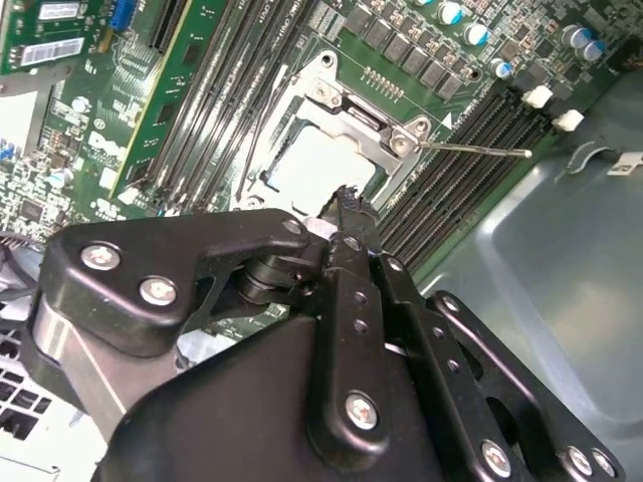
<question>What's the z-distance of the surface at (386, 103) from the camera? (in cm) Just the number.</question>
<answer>19.3</answer>
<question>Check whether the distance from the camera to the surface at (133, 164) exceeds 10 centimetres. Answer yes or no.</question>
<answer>Yes.</answer>
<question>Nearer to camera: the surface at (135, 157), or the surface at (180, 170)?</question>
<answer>surface at (135, 157)</answer>
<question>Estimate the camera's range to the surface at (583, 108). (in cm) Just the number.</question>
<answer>19.2</answer>
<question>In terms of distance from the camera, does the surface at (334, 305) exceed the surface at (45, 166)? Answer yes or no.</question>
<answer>No.</answer>
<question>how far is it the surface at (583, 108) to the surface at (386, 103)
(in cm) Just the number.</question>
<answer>9.6</answer>
